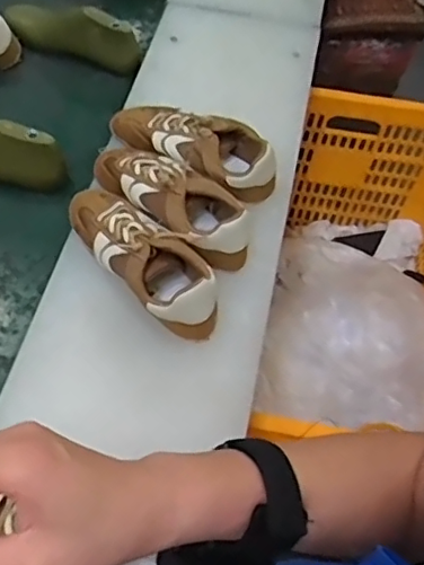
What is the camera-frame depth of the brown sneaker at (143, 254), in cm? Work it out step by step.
Opposite edges: (78, 193), (214, 327)
Physical size across the view ≈ 20.7 cm
Apparent size = √((214 - 78)² + (327 - 193)²) = 191 px
Focal length ≈ 630 px
Depth = focal length × physical size / apparent size = 630 × 20.7 / 191 = 68.3 cm
